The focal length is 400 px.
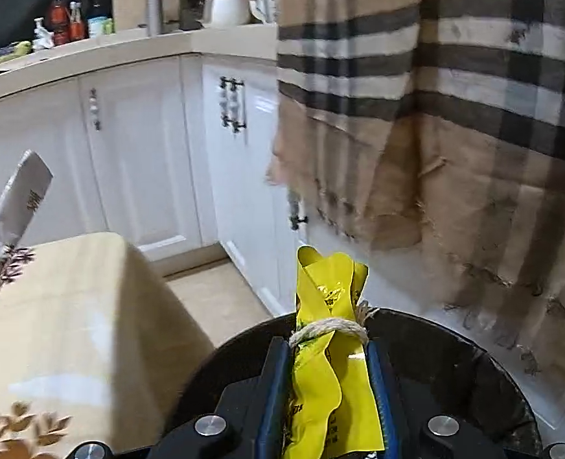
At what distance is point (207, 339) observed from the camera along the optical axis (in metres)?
0.457

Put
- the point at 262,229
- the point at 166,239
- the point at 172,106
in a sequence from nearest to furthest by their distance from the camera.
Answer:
the point at 262,229 < the point at 172,106 < the point at 166,239

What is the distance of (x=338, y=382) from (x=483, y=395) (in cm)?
27.4

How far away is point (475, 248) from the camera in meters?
0.272

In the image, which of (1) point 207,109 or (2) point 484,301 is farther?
(1) point 207,109

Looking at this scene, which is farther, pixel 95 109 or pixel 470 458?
pixel 95 109

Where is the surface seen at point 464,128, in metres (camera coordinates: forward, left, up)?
(0.262, -0.130, 0.076)

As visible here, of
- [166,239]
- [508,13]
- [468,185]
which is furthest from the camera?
[166,239]

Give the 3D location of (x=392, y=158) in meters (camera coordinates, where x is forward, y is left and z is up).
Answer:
(0.337, -0.095, 0.063)

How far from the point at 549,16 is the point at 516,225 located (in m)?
0.142

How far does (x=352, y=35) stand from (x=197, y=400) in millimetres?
357

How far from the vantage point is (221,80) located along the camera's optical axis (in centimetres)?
84.6

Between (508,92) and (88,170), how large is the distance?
109.8cm

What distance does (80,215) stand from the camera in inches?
43.22

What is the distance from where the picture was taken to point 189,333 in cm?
42.0

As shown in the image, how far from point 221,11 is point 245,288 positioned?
88.8 centimetres

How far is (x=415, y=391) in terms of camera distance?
0.275 feet

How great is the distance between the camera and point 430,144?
1.017ft

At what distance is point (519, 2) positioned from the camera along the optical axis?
185mm

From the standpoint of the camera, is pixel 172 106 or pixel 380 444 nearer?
pixel 380 444

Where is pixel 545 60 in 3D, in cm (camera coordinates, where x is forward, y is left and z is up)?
(18.4, -15.2, 10.4)

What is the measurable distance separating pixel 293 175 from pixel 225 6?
88.5cm

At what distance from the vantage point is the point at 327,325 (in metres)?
0.112
